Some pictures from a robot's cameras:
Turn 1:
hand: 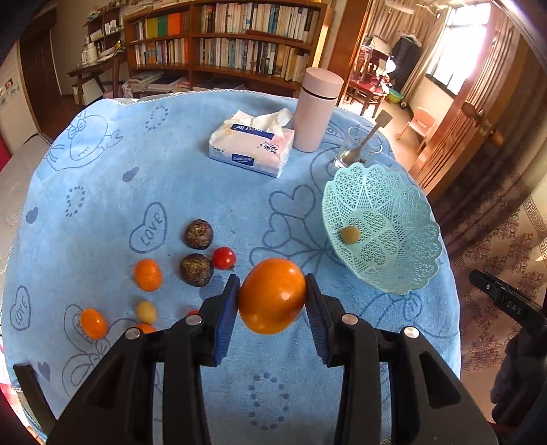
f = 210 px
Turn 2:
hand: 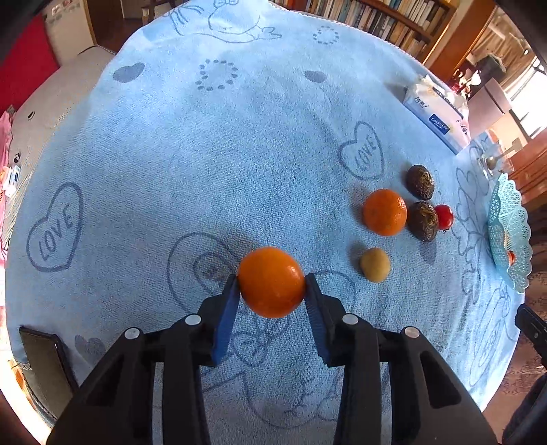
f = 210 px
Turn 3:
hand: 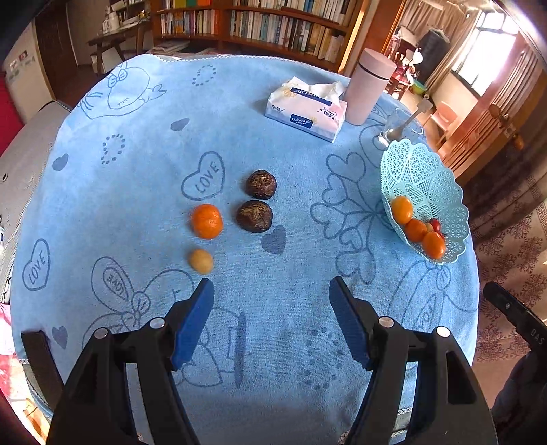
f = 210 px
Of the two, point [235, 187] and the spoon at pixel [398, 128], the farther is the spoon at pixel [398, 128].
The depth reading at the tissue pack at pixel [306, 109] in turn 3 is 29.7 centimeters.
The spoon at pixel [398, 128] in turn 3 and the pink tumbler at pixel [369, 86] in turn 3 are 10.2 centimeters apart.
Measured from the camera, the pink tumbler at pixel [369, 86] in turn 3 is 28.1 centimeters away.
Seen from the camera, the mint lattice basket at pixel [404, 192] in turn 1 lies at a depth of 31.5 centimeters.
